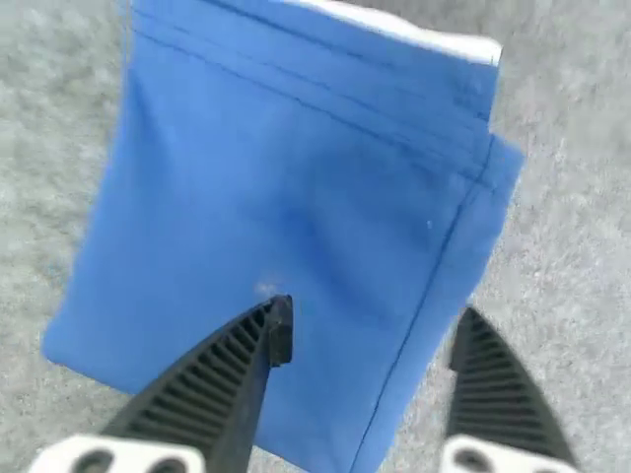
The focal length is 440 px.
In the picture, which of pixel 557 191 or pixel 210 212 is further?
pixel 557 191

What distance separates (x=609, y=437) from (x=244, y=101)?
35.8 cm

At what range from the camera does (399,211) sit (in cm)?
18.8

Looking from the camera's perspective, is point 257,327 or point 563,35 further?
point 563,35

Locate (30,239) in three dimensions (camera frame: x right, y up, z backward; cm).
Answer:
(-16.1, -0.2, -24.3)

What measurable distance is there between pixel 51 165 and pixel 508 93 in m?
0.269

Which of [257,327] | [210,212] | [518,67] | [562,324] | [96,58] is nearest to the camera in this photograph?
[257,327]

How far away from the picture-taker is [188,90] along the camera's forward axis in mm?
185

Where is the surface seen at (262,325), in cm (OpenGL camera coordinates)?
(-1.7, -2.3, -11.7)

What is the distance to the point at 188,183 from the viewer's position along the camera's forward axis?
187mm

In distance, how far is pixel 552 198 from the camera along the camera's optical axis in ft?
0.976

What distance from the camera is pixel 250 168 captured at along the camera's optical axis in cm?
18.4

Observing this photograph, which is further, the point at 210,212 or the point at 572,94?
the point at 572,94

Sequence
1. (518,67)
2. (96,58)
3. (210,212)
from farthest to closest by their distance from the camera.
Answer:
(518,67), (96,58), (210,212)

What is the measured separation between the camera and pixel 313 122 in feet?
0.613

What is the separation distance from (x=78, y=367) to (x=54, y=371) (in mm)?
103

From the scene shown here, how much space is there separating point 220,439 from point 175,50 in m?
0.158

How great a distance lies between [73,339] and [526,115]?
0.913 feet

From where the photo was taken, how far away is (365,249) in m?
0.190

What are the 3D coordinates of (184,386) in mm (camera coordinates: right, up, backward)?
(-29, -31, -91)

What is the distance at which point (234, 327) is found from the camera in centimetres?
11.2

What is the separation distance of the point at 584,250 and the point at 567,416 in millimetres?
123

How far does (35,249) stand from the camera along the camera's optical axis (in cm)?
24.4
